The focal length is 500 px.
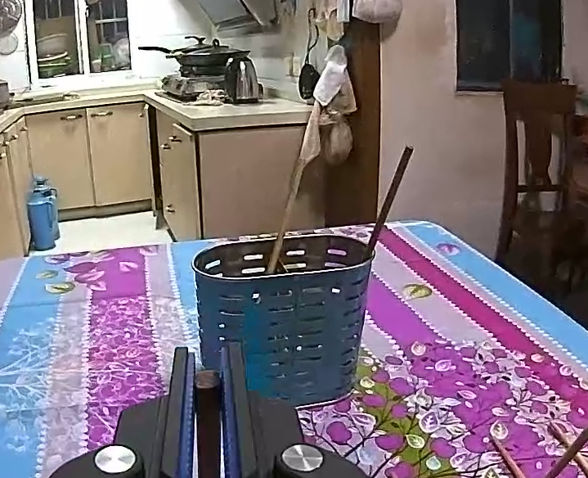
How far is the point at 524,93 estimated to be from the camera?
6.217ft

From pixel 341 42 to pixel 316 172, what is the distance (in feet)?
1.739

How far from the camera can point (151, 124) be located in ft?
9.390

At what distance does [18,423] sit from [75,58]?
3.389m

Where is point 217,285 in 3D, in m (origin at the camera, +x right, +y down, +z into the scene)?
(-0.058, 0.036, 0.385)

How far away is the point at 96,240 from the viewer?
2.776 m

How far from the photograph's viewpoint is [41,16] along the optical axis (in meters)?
2.965

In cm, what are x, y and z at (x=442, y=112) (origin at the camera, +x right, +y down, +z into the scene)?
(56.8, -46.1, 179.0)

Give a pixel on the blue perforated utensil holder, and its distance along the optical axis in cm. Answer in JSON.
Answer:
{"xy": [285, 317], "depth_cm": 40.5}

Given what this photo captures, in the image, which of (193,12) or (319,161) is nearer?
(319,161)

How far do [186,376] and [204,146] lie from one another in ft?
5.657

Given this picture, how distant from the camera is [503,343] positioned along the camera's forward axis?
547mm

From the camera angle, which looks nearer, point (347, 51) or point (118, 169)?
point (347, 51)

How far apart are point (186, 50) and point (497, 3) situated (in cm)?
154.0

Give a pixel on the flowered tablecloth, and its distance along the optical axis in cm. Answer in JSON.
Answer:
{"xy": [60, 367], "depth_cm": 47.9}

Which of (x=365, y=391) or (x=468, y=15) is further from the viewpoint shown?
(x=468, y=15)

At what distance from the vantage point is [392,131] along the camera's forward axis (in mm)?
1717

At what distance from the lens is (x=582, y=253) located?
1.667m

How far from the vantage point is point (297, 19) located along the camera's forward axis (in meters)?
2.077
